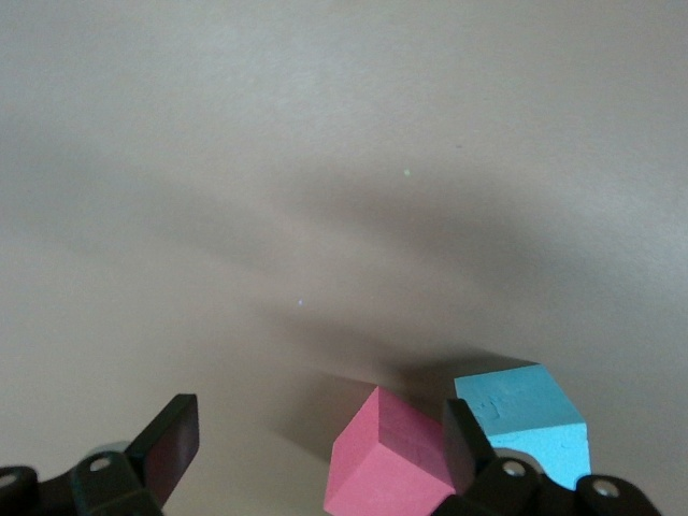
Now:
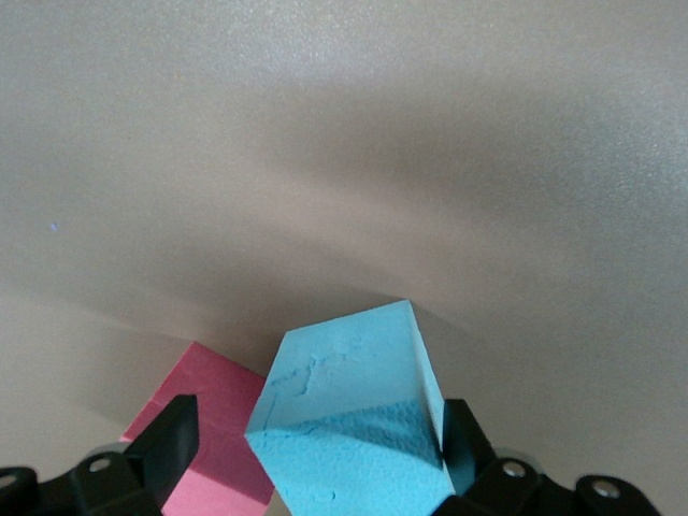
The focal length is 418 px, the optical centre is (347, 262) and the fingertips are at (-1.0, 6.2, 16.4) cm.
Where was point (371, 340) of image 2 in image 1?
[529, 387]
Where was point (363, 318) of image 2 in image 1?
[514, 373]
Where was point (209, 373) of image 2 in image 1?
[395, 408]
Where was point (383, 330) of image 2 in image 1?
[535, 382]
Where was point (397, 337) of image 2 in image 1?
[548, 386]
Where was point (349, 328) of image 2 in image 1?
[507, 379]
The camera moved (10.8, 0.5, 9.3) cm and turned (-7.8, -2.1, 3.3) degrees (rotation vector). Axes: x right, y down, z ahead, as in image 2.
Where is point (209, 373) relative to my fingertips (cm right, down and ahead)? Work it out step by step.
Match in image 1: (395, 408)
Lens distortion: small
Corrected for the turn = (395, 408) rotated by (7.8, 2.1, -3.3) degrees = (415, 344)
Disparity in x = 415 − 209 = 206 px
Pixels from centre = 415 − 347 = 68 px
Depth = (focal length × move right − pixels from centre × move ahead) / disparity = (418 × 10.8 − 68 × 9.3) / 206 = (4514.4 − 632.4) / 206 = 3882 / 206 = 18.8 cm
Right of the camera = (x − centre x) × depth / focal length = (209 − 347) × 18.8 / 418 = -6.2 cm
Down from the camera = (y − centre y) × depth / focal length = (373 − 262) × 18.8 / 418 = 5.0 cm
From the fingertips = (right, down, depth) − fingertips = (-6.2, 5.0, 18.8) − (-1.0, 6.2, 16.4) = (-5.2, -1.2, 2.4) cm
Would the fingertips close on that exact spot? no
